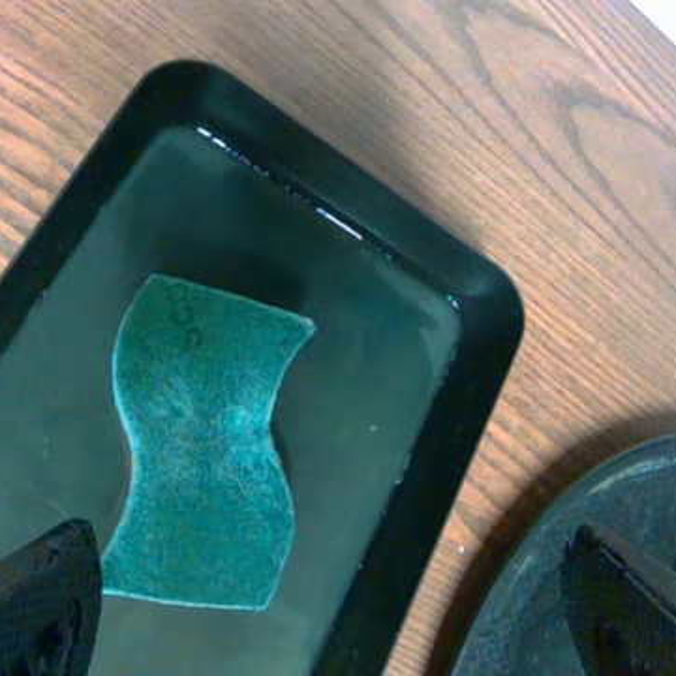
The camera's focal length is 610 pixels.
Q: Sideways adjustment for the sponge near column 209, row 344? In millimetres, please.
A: left by 45mm
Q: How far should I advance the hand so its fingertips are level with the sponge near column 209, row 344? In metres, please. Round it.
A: 0.13m
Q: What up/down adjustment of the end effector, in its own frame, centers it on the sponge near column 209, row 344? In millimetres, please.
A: down by 28mm
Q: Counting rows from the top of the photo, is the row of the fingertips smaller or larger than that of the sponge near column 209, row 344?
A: larger
